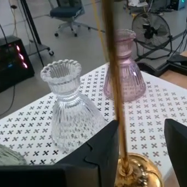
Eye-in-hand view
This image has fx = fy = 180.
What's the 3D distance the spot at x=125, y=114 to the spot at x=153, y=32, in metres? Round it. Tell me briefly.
Roughly 2.3 metres.
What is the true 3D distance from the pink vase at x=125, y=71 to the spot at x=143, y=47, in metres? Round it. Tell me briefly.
~2.6 metres
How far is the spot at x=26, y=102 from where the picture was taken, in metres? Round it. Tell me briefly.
About 2.0 metres.
